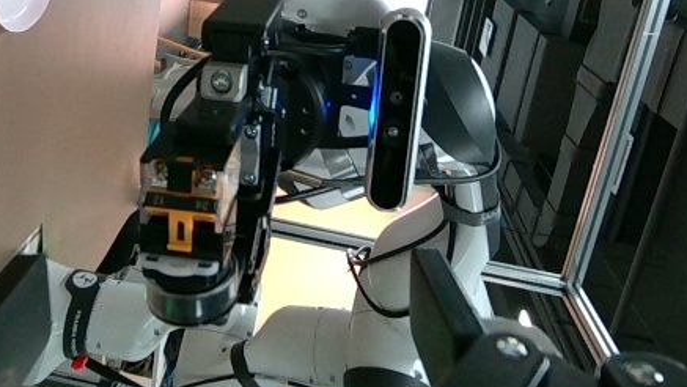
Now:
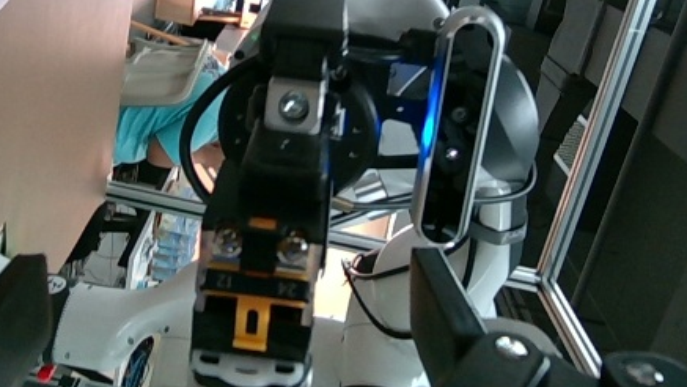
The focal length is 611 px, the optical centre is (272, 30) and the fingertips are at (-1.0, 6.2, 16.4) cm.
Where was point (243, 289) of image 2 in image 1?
[171, 205]
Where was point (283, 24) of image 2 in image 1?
[218, 21]
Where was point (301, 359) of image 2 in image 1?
[218, 259]
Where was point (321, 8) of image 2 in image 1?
[250, 8]
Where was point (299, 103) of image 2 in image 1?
[226, 79]
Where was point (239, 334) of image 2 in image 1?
[172, 240]
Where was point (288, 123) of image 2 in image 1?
[217, 94]
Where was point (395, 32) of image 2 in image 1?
[345, 30]
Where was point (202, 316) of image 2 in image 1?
[146, 228]
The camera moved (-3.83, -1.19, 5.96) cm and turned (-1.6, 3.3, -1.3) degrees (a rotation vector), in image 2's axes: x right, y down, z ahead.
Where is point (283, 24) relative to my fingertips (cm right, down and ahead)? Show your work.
Same point in image 1: (218, 21)
Lens distortion: small
With the camera's turn undone = (218, 21) rotated by (1.6, -3.3, 1.3) degrees = (183, 2)
Shift in x = 183 - 283 = -100 px
Pixels from centre = 183 - 272 = -89 px
Depth = (focal length * move right - pixels from centre * move ahead) / shift = (611 * (-3.83) - (-89) * 5.96) / (-100) = (-2340.13 - (-530.44)) / (-100) = -1809.69 / (-100) = 18.1 cm
Right of the camera = (x - centre x) * depth / focal length = (283 - 272) * 18.1 / 611 = 0.3 cm
Down from the camera = (y - centre y) * depth / focal length = (24 - 30) * 18.1 / 611 = -0.2 cm
Offset = (right, down, depth) - fingertips = (0.3, -0.2, 18.1) - (-1.0, 6.2, 16.4) = (1.3, -6.4, 1.7) cm
If I closed now, would that point be between the fingertips? no
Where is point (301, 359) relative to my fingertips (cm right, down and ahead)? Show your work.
Same point in image 1: (218, 259)
Lens distortion: small
With the camera's turn undone = (218, 259) rotated by (1.6, -3.3, 1.3) degrees = (178, 240)
Shift in x = 178 - 301 = -123 px
Pixels from centre = 178 - 272 = -94 px
Depth = (focal length * move right - pixels from centre * move ahead) / shift = (611 * (-3.83) - (-94) * 5.96) / (-123) = (-2340.13 - (-560.24)) / (-123) = -1779.89 / (-123) = 14.5 cm
Right of the camera = (x - centre x) * depth / focal length = (301 - 272) * 14.5 / 611 = 0.7 cm
Down from the camera = (y - centre y) * depth / focal length = (359 - 30) * 14.5 / 611 = 7.8 cm
Offset = (right, down, depth) - fingertips = (0.7, 7.8, 14.5) - (-1.0, 6.2, 16.4) = (1.7, 1.6, -1.9) cm
If I closed now, would that point be between the fingertips? maybe
